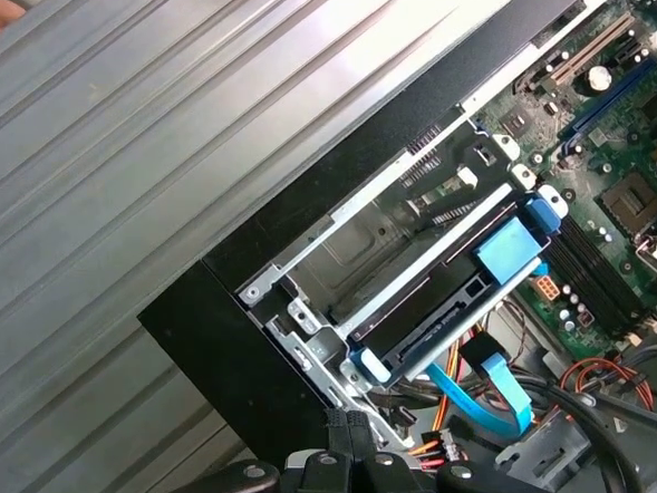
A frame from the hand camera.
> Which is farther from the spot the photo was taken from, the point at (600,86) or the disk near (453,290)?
the point at (600,86)
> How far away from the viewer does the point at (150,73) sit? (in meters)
About 0.356 m.
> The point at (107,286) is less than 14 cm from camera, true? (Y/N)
N.
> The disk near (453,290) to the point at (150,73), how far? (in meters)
The distance is about 0.299 m.
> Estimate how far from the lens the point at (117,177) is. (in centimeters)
34.9 cm from the camera.
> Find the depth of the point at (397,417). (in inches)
The depth is 11.0 in.
